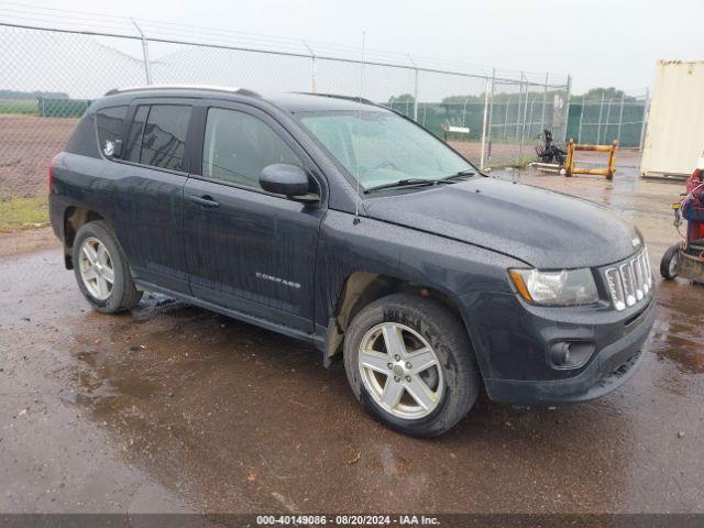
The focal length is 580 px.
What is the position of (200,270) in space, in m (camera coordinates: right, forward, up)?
(-1.06, 4.07, -0.04)

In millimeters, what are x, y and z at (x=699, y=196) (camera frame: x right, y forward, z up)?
(3513, 5895, 685)

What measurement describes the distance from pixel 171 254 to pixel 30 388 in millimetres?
1249

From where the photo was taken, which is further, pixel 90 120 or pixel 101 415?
pixel 90 120

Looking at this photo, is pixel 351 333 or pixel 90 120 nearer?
pixel 351 333

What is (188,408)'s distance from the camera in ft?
11.6

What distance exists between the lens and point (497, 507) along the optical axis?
107 inches

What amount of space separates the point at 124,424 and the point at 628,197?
1198 cm

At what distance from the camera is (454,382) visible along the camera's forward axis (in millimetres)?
3012

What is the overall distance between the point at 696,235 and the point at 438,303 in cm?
431

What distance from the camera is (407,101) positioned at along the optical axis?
14023 mm

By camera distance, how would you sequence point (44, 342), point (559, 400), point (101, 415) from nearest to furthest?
point (559, 400)
point (101, 415)
point (44, 342)

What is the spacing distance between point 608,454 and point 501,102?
1557 centimetres

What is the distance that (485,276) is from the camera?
9.28 ft

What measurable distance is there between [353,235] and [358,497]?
4.43 feet

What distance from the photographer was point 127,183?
14.4 ft

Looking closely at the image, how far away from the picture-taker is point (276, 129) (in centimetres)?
366

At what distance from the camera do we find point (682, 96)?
1527cm

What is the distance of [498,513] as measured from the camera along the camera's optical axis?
268cm

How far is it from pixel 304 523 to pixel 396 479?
53 cm

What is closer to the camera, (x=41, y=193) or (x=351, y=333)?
(x=351, y=333)

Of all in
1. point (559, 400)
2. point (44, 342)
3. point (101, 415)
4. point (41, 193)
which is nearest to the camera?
point (559, 400)

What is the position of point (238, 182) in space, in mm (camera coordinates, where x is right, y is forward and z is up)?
(-746, 3818, 537)
